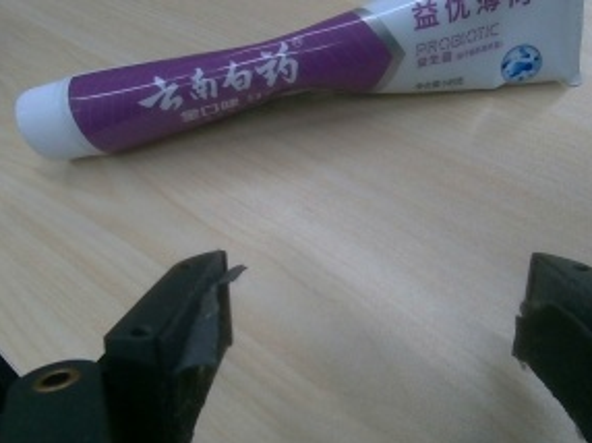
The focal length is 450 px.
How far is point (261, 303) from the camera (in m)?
0.140
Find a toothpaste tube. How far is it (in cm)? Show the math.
Pixel: (427, 46)
Opposite edges: (18, 110), (581, 27)
Size in pixels = √((581 - 18)² + (110 - 27)²) = 569 px
Physical size ≈ 19.2 cm
Distance from the camera = focal length × physical size / size in pixels = 450 × 19.2 / 569 = 15.2 cm
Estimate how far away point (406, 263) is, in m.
0.138
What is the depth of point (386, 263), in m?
0.139
